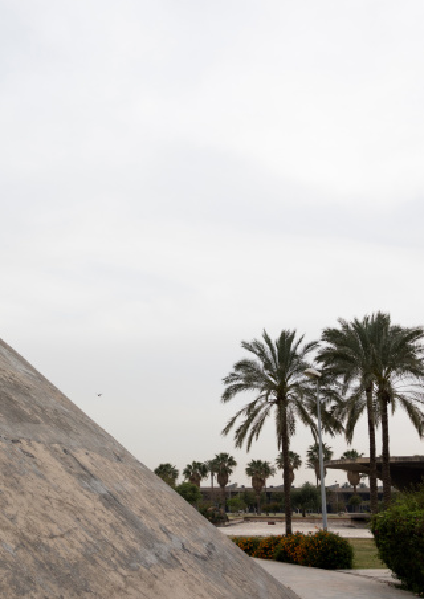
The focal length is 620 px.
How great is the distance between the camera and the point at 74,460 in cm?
473

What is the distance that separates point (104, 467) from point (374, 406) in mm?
21042

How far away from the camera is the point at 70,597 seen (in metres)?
3.09

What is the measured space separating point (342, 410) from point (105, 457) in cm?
2030

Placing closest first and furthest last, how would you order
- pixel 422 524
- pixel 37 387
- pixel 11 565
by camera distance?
1. pixel 11 565
2. pixel 37 387
3. pixel 422 524

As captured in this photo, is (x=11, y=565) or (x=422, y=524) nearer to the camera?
(x=11, y=565)

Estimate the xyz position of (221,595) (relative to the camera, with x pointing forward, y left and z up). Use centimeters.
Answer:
(480, -8, -229)

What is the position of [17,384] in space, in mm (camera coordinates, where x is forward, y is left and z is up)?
(5253, 1644, -732)

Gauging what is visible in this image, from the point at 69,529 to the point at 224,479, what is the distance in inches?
2938

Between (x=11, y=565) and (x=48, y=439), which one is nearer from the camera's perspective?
(x=11, y=565)

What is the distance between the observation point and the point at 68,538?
3530 mm

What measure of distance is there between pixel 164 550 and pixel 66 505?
3.67 ft

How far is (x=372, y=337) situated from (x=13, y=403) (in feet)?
69.0

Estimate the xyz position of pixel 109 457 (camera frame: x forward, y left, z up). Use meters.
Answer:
(5.62, 0.93, -1.44)

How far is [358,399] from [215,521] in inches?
901

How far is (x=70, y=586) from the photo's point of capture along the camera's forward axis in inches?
124

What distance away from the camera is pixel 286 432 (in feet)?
80.3

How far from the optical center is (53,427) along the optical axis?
16.4 feet

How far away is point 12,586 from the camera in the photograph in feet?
9.28

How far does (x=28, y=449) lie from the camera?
4.15 m

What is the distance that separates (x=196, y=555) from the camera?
520 cm

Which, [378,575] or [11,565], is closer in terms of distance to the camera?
[11,565]

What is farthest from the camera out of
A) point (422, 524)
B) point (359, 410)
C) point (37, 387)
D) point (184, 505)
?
point (359, 410)
